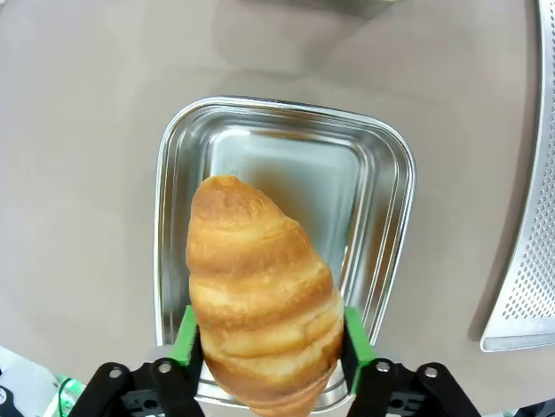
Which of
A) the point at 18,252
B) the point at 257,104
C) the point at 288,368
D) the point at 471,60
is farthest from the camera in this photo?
the point at 18,252

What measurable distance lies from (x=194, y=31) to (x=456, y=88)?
0.595 ft

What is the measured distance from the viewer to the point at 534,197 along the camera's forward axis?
204mm

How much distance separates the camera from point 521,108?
18.9 cm

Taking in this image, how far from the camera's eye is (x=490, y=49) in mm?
179

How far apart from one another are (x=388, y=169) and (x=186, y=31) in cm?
15.5

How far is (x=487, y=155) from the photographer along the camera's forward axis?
20.0cm

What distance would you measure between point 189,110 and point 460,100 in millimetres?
178

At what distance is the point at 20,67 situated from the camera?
187 millimetres

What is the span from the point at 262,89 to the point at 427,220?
0.475 feet

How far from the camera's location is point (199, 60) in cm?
18.9

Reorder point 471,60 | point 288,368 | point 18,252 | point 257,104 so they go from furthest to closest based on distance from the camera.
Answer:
point 18,252
point 471,60
point 257,104
point 288,368

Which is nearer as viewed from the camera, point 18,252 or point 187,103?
point 187,103

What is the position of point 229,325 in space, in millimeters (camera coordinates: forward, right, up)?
(106, -17, -41)

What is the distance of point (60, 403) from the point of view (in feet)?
1.268

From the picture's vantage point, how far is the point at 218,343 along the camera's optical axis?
0.107m

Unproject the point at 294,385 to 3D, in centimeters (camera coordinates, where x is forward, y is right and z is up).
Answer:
(10.9, 0.6, -6.7)

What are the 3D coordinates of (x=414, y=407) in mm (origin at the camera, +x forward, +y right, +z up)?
(82, 44, -63)

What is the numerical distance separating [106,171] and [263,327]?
17.1 centimetres

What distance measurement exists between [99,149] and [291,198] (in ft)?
0.464

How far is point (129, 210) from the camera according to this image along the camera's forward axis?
0.706ft

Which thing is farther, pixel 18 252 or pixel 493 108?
pixel 18 252

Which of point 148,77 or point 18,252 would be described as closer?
point 148,77
